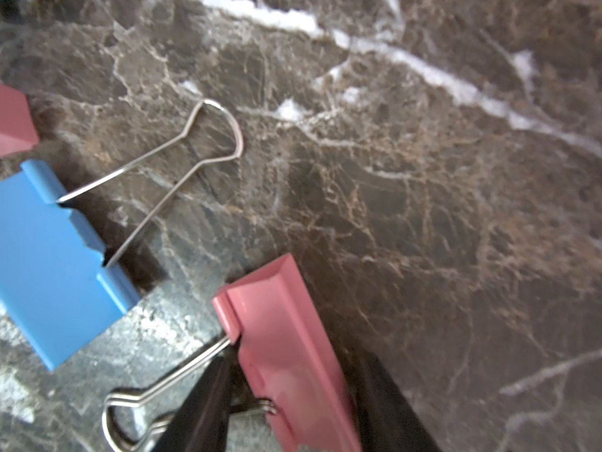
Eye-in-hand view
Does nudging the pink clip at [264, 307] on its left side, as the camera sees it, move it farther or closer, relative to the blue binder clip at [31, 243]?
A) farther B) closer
A
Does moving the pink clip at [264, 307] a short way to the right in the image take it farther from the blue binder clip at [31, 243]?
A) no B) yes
B
